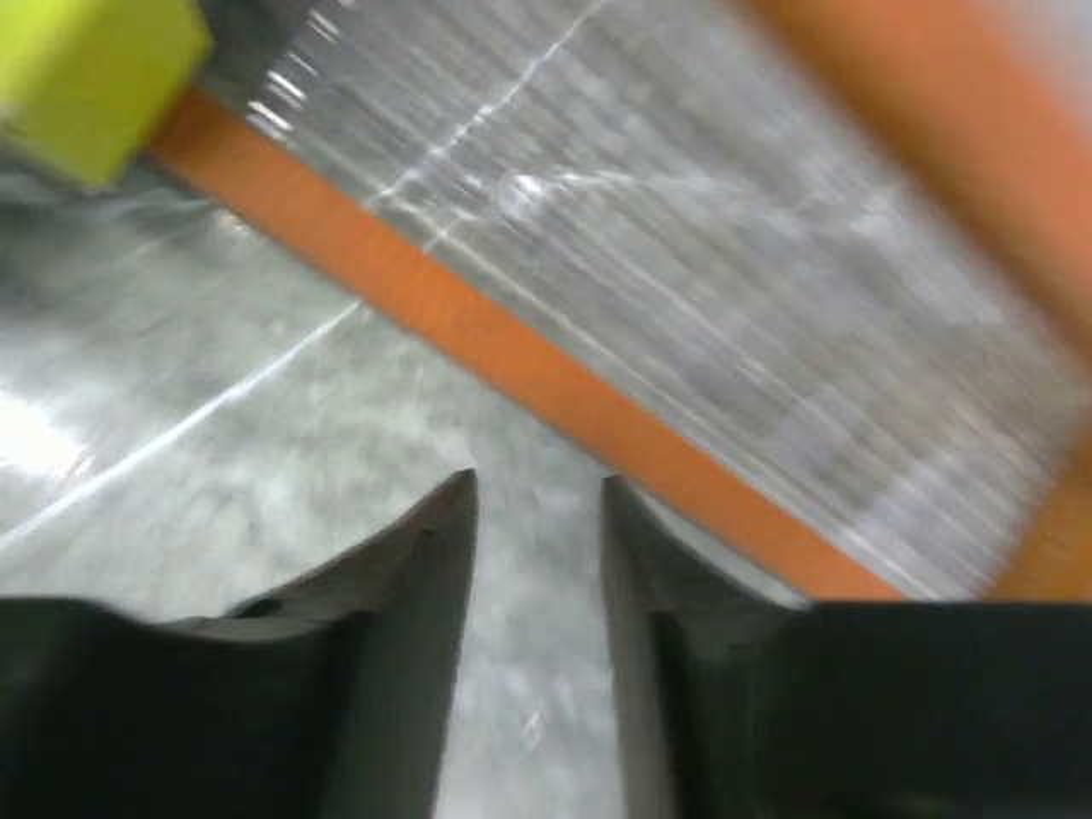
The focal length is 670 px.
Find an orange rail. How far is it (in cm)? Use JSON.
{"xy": [514, 365], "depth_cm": 19.8}
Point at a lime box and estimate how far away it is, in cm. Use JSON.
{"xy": [94, 70], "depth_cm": 12.5}
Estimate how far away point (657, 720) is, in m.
0.065
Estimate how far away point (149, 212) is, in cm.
18.6
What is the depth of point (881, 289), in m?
0.261
